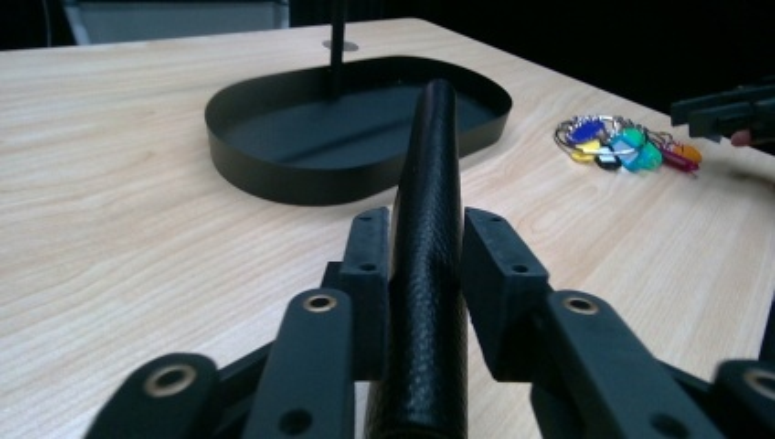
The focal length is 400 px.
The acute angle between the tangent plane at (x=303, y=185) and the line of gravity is 1°.
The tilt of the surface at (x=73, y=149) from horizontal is 0°.
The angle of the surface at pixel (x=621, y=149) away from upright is 61°.
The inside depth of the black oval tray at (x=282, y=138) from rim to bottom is 29 millimeters.
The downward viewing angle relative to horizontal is 39°.
